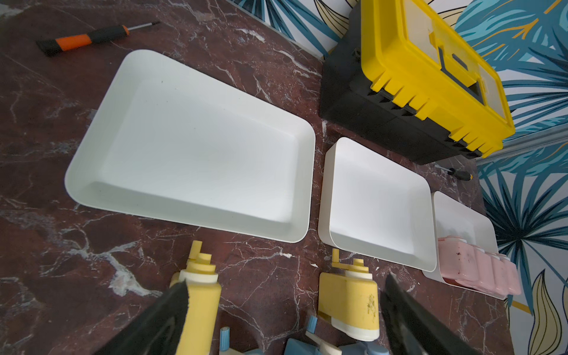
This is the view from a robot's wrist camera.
can u tell if the screwdriver at pixel (103, 35) is left or right of gripper
(A) right (B) left
B

how far do the fingers have to go forward to get to the screwdriver at pixel (103, 35)
(A) 14.0 centimetres (B) 24.4 centimetres
B

in my own camera frame should I move up or down so I'm pointing straight at the screwdriver at pixel (103, 35)
(A) down (B) up
B

